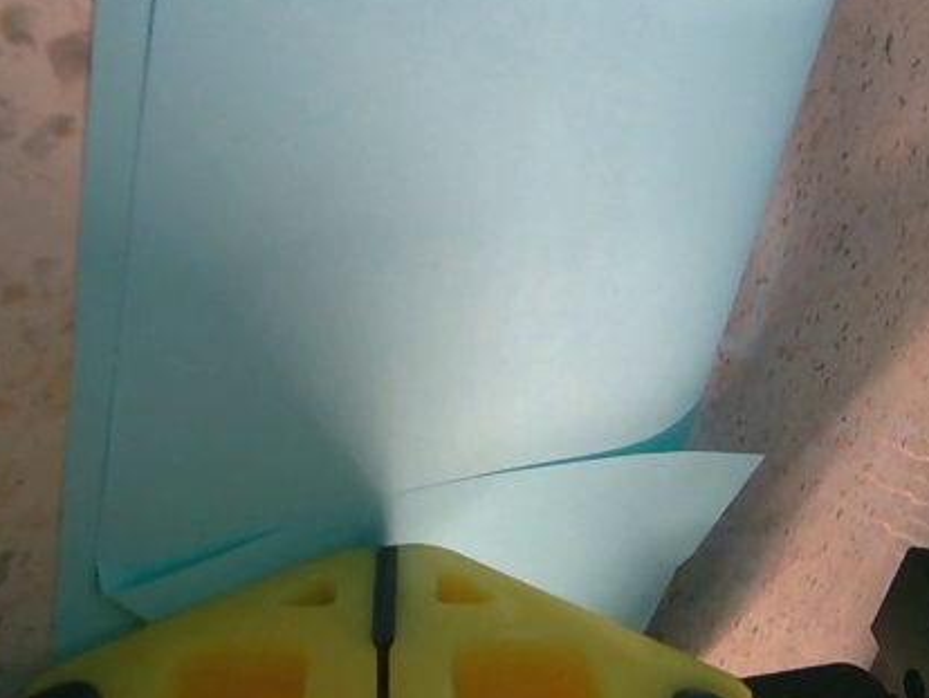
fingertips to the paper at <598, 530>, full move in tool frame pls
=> Move the gripper 3.2 cm right, 2.0 cm down and 3.1 cm forward.
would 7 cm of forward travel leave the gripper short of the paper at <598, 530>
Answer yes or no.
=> no
